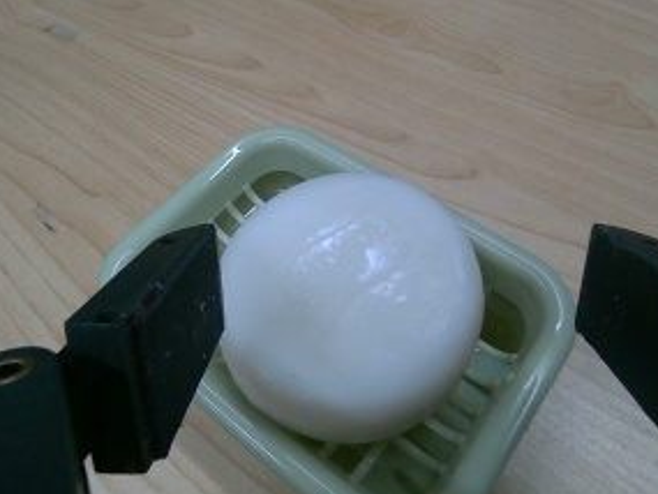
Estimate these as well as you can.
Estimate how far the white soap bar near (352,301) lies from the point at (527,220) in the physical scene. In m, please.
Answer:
Roughly 0.096 m in a straight line.
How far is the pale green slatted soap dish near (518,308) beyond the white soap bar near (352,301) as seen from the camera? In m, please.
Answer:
Roughly 0.025 m.
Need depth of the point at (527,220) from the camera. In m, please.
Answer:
Depth: 0.178 m.
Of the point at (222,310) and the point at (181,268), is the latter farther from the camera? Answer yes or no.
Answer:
no
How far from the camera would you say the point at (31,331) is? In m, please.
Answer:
It's roughly 0.179 m from the lens.
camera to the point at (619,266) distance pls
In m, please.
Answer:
Roughly 0.084 m.
